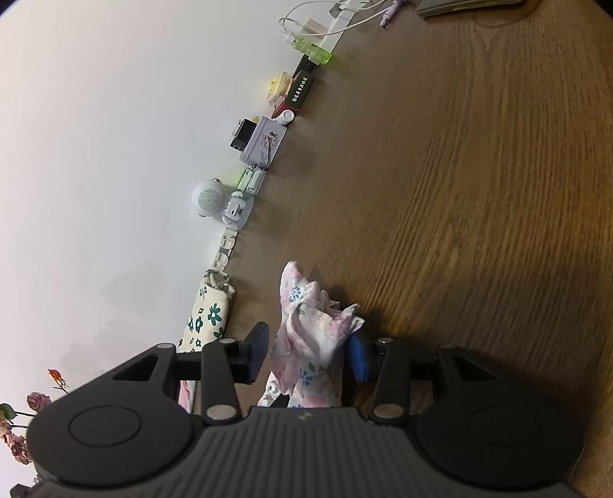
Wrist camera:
Q: what depth is the point at column 246, row 449 at
Answer in cm. Tell me briefly.
A: 4.4 cm from the camera.
Q: Please tell me the depth of the point at column 423, row 30 as seen from the camera. Answer in cm. Tell me briefly.
A: It's 21.5 cm away.
Q: Need the farther of the point at column 340, row 435 and the point at column 164, row 244 from the camera. Tell me briefly.
A: The more distant is the point at column 164, row 244.
Q: Where along the depth axis is the point at column 280, row 242, counting from the camera? Answer in cm. Tell me briefly.
A: That's 36.4 cm.
Q: What is the distance between the camera and the point at column 259, row 118? Answer in cm. Tell me briefly.
A: 59.5 cm.
Q: Checking: how far is the point at column 546, row 256 from my camera right now? Answer in cm. Tell me briefly.
A: About 8.6 cm from the camera.
Q: So how far is the point at column 340, row 435 from the point at column 246, row 449? Answer in cm. Tell me briefly.
A: That's roughly 1.9 cm.
Q: If I drew a straight line from the point at column 546, row 256 to the point at column 423, row 30, how long would it be? Answer in cm. Tell me briefly.
A: About 28.1 cm, straight-line.
